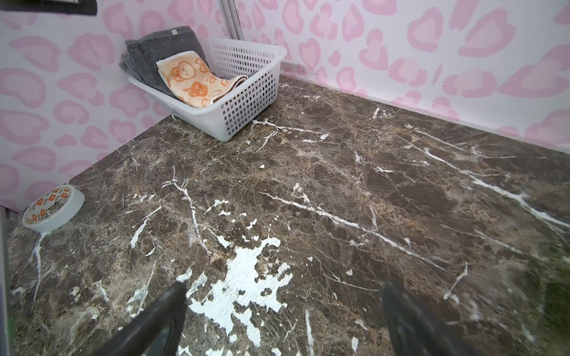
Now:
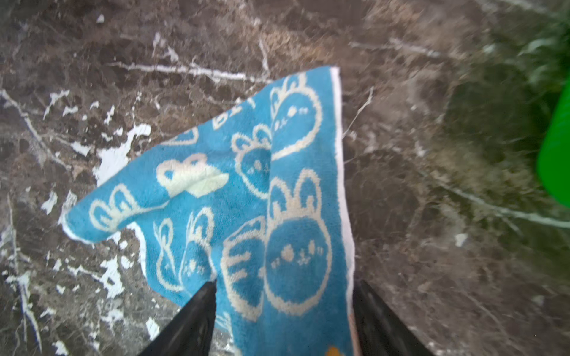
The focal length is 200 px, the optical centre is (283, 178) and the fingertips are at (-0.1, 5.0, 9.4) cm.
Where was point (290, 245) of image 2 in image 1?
out of view
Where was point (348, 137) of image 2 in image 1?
[451, 299]
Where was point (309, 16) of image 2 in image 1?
[407, 199]
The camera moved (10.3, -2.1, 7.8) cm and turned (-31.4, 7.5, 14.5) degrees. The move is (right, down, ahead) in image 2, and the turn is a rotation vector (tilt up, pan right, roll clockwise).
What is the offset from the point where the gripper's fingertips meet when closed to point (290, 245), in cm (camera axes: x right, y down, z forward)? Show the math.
Same point in image 1: out of view, so can't triangulate
Estimated depth ≈ 10.1 cm
Right of the camera ≈ 0.4 cm
Down from the camera ≈ 3.2 cm
From the fingertips = (right, down, depth) − fingertips = (0.4, 3.2, 10.1) − (-0.1, 5.0, 9.4) = (0.5, -1.8, 0.7) cm
Would closing now pinch that exact spot? maybe
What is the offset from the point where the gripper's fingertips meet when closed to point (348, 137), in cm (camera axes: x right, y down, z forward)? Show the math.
Same point in image 1: (451, 299)
Lens distortion: small
Without the rotation = (451, 299) rotated by (31.4, -7.5, -14.5) degrees = (405, 140)
Disparity in x = 405 − 348 = 57 px
Pixels from centre = 405 − 283 = 122 px
Depth = (focal length × move right − pixels from centre × move ahead) / disparity = (200 × 10.3 − 122 × 7.8) / 57 = (2060 − 951.6) / 57 = 1108.4 / 57 = 19.4 cm
Right of the camera ≈ 6.3 cm
Down from the camera ≈ -3.7 cm
From the fingertips = (right, down, depth) − fingertips = (6.3, -3.7, 19.4) − (-0.1, 5.0, 9.4) = (6.4, -8.7, 10.0) cm
Would closing now pinch that exact spot? no
